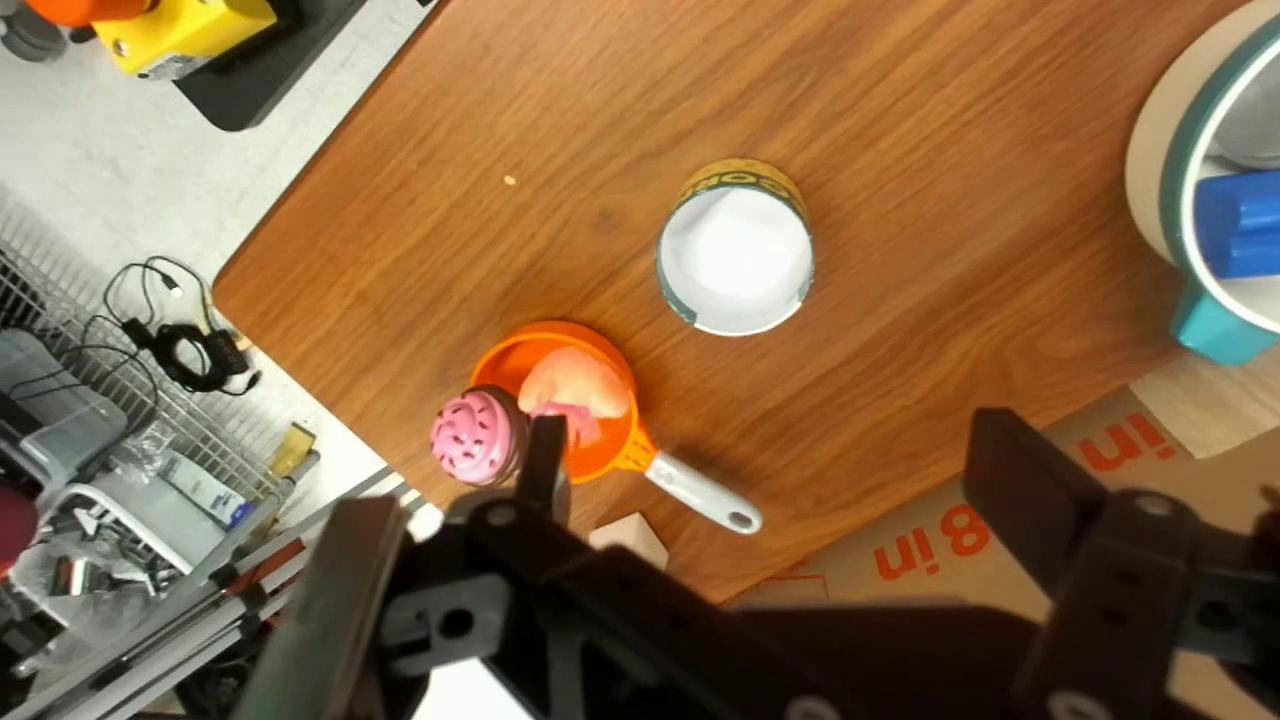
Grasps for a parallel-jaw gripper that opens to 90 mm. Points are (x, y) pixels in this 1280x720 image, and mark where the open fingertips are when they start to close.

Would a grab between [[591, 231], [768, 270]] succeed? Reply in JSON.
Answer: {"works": false, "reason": "finger_hits_object"}

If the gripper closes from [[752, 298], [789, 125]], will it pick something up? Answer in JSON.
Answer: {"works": false, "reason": "finger_hits_object"}

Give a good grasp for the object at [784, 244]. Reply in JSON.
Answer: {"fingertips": [[642, 226], [835, 256]]}

